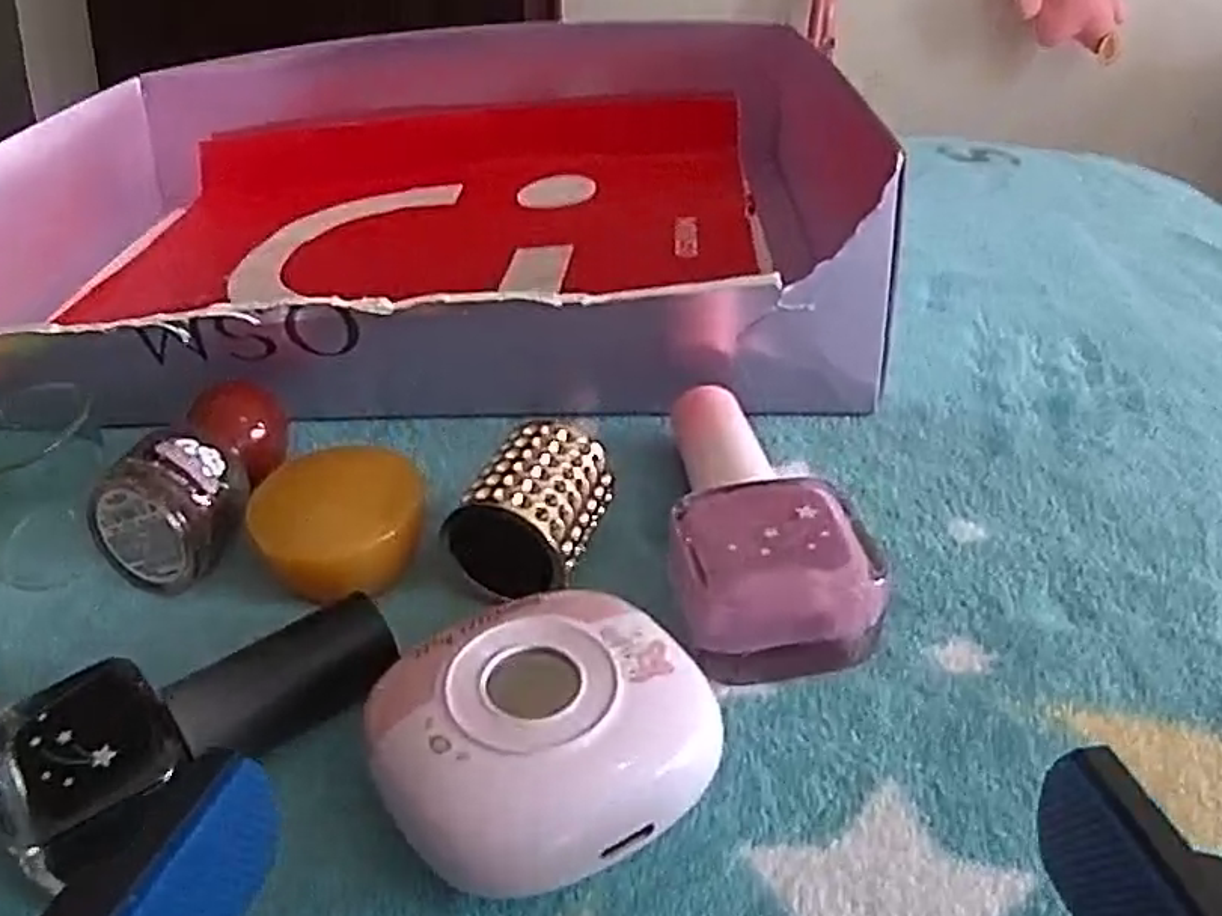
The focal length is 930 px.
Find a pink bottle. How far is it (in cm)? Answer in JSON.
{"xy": [773, 571], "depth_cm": 15.2}
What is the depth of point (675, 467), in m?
0.209
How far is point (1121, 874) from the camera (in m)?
0.081
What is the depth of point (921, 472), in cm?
20.6
